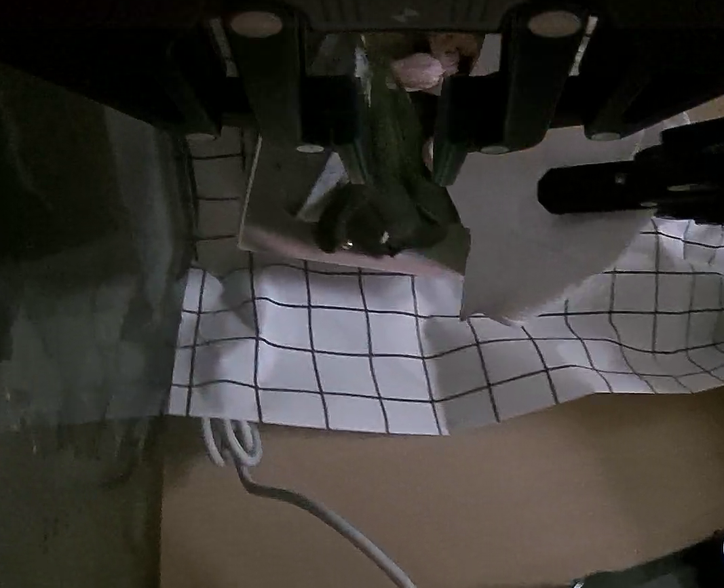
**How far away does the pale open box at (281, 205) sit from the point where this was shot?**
It's about 30.3 cm away.

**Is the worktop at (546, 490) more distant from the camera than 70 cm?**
No

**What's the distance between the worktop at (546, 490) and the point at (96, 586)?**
That's roughly 30.7 cm.

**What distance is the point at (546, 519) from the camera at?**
Somewhere near 31.9 cm.

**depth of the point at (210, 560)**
Looks like 28.0 cm.

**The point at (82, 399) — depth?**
Its depth is about 16.9 cm.

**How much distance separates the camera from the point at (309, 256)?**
It's about 33.7 cm away.

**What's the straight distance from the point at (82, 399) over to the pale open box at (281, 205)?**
I get 17.3 cm.

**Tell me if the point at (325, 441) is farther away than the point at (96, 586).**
Yes

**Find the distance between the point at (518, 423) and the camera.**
Its depth is about 37.1 cm.

